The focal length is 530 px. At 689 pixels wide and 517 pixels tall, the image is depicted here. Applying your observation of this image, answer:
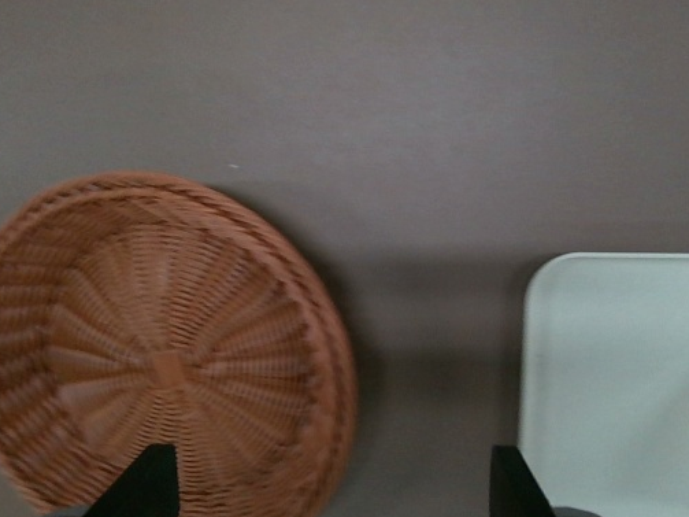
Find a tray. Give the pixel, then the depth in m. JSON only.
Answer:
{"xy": [621, 412], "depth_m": 0.366}

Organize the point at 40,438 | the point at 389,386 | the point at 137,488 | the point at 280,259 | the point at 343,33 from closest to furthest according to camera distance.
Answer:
1. the point at 137,488
2. the point at 280,259
3. the point at 343,33
4. the point at 389,386
5. the point at 40,438

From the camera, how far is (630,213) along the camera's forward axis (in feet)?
1.139

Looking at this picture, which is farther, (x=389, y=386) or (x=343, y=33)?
(x=389, y=386)

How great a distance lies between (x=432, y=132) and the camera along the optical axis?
365mm

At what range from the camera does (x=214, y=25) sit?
1.256 feet

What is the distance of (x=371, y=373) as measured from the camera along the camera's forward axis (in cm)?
39.8

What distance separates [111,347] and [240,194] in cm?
15.9

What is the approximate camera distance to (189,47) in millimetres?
388

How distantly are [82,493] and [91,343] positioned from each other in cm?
11.7

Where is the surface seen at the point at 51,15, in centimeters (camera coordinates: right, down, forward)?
(-21.1, -17.5, 40.5)

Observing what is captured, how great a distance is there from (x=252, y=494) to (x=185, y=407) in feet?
0.279

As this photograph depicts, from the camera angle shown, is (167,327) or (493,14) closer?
(493,14)

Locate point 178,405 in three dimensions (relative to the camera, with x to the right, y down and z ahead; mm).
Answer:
(-129, 115, 418)

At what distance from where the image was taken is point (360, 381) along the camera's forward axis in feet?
1.314

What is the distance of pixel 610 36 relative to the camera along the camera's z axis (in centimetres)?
33.5

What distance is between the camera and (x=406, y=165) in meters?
0.371

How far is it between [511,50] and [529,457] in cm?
28.9
